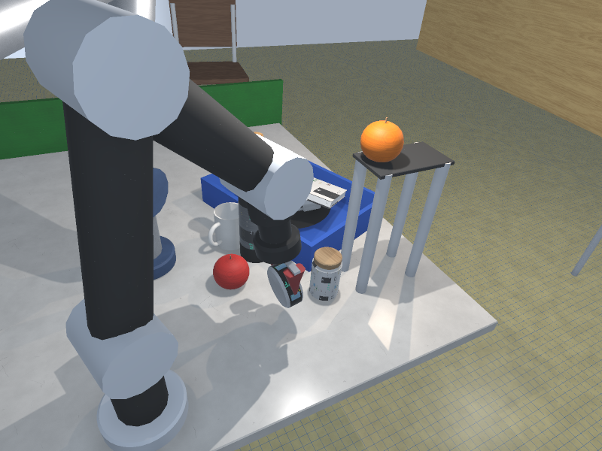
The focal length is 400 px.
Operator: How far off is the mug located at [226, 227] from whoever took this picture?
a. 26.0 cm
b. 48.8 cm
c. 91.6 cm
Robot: c. 91.6 cm
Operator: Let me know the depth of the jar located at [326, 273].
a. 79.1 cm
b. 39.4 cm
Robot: a. 79.1 cm
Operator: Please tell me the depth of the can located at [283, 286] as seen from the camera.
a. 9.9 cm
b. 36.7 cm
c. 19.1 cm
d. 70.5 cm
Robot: d. 70.5 cm
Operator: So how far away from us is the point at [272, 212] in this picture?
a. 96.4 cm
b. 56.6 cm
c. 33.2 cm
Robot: b. 56.6 cm
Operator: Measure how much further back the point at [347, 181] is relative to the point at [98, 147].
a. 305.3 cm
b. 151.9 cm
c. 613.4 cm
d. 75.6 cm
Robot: d. 75.6 cm
